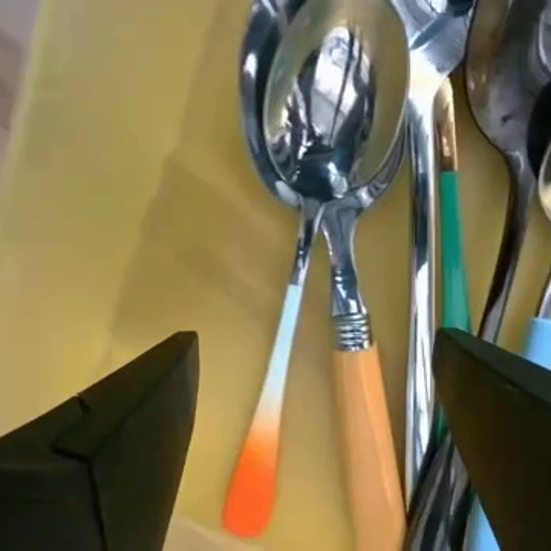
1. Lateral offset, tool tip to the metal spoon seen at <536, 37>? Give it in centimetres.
5.0 centimetres right.
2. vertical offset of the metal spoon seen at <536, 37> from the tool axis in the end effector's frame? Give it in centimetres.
6.7 centimetres up.
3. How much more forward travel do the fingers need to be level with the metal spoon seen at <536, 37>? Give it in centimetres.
Approx. 3.4 centimetres.
